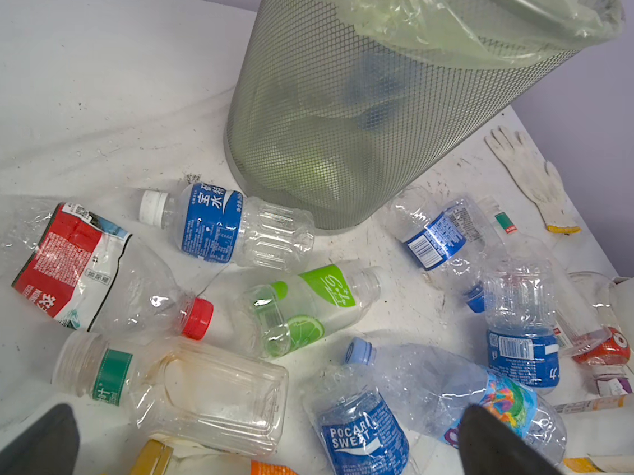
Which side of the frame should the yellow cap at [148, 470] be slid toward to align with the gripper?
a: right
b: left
a
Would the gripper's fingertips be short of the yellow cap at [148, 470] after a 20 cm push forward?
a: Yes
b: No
b
